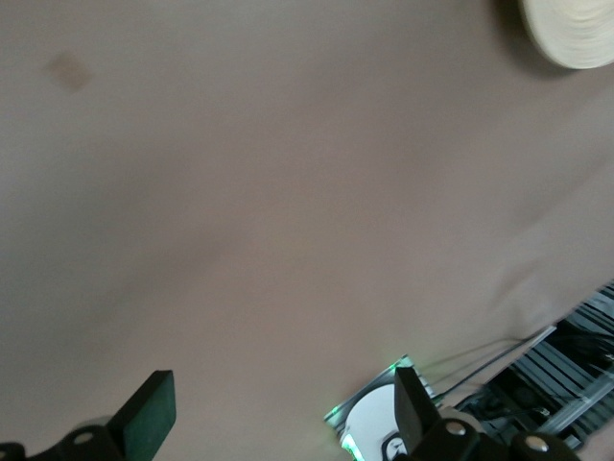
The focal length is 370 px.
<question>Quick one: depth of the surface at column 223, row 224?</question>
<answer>18.1 inches from the camera.</answer>
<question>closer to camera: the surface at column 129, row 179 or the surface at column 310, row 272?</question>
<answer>Should be the surface at column 129, row 179.</answer>
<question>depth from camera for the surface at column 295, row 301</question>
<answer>Somewhere near 21.5 inches.</answer>
